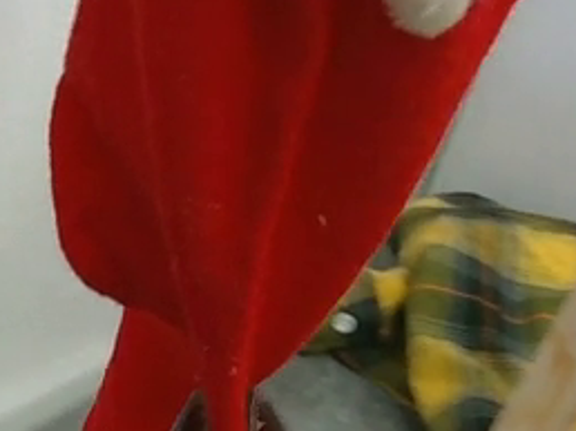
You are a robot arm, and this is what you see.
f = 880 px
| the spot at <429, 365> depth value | 52.7 centimeters |
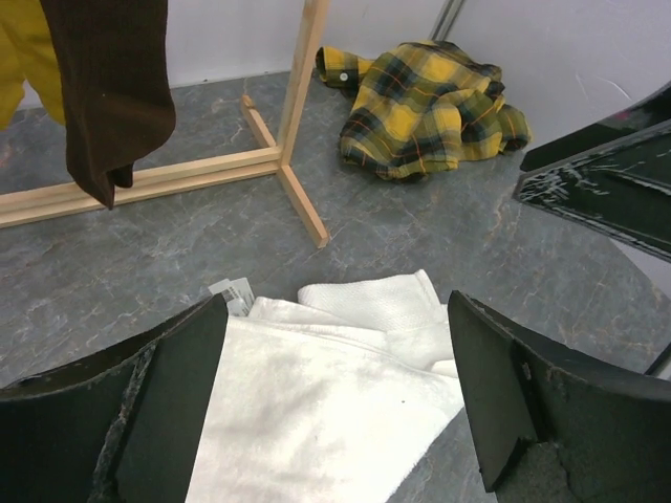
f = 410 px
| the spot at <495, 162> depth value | 73.6 centimeters |
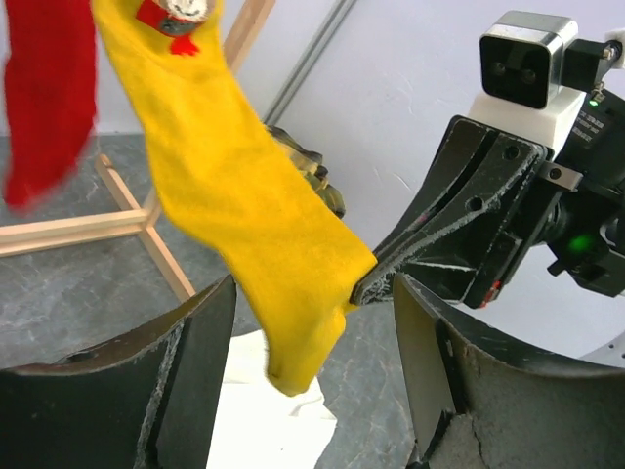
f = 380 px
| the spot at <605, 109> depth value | 23.3 centimeters |
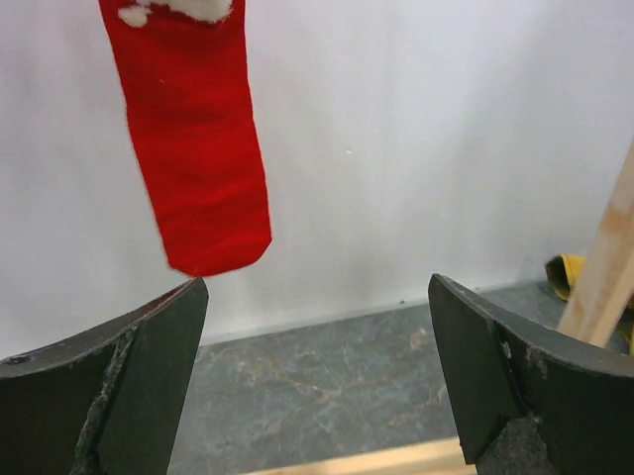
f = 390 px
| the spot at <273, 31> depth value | 33.0 centimeters |
